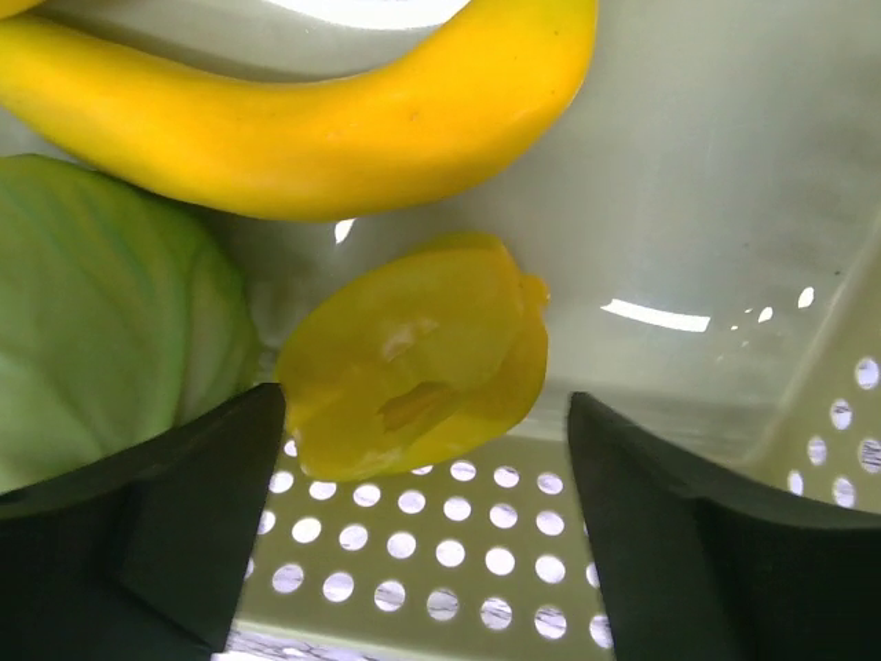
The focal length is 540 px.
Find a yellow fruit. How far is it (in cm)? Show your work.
Pixel: (410, 131)
Edges: (28, 123), (568, 105)
Size in the image = √((568 − 28)² + (123 − 105)²) = 540 px
Real size ≈ 12.2 cm
Depth = focal length × real size ÷ size in the image = 540 × 12.2 ÷ 540 = 12.2 cm
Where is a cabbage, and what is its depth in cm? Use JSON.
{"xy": [127, 329], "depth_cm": 12.2}
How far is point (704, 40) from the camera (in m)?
0.12
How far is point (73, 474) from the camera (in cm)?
8.6
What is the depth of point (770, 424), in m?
0.18
